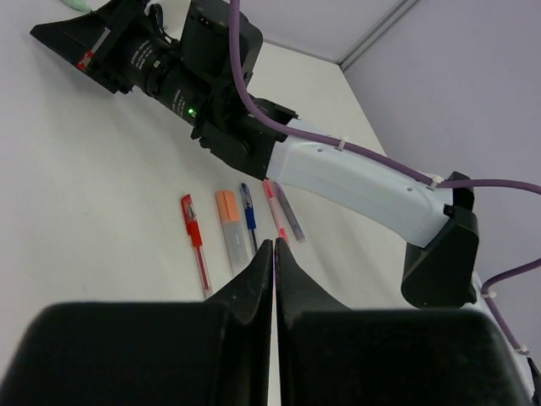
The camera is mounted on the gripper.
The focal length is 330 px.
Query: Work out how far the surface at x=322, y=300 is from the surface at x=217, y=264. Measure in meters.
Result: approximately 0.326 meters
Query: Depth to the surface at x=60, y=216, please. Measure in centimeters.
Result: approximately 31.1 centimeters
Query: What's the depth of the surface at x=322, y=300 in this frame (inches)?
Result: approximately 3.2 inches
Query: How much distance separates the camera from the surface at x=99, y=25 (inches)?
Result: approximately 13.6 inches
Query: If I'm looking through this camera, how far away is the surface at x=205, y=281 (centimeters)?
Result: approximately 37.1 centimeters
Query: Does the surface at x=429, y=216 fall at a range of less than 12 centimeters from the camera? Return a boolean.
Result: false
